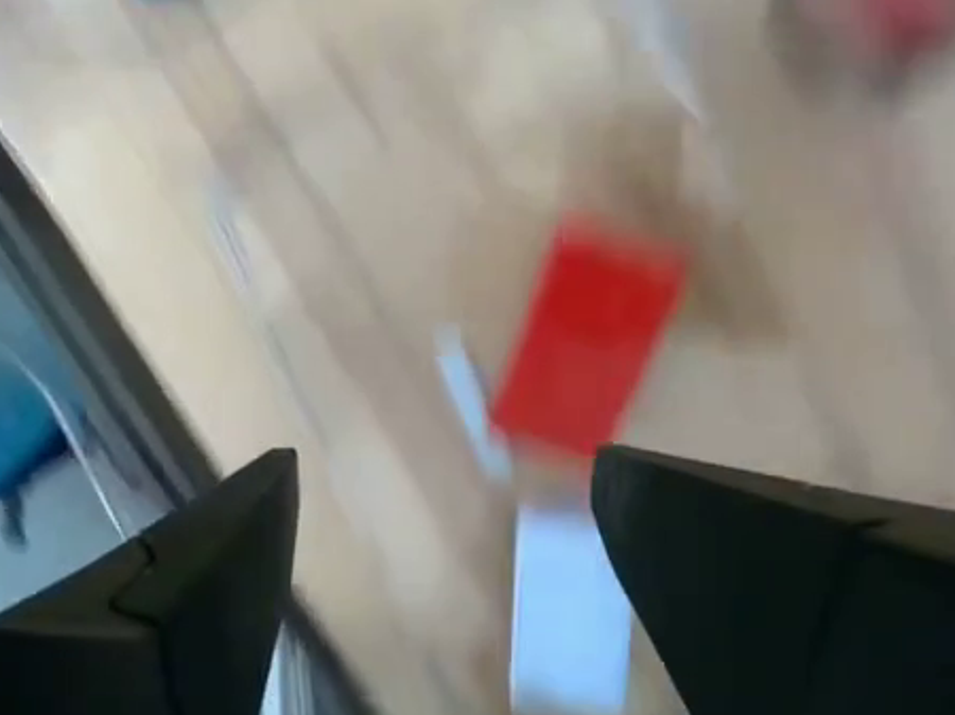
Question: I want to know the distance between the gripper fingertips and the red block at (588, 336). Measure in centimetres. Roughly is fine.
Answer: 9 centimetres, roughly.

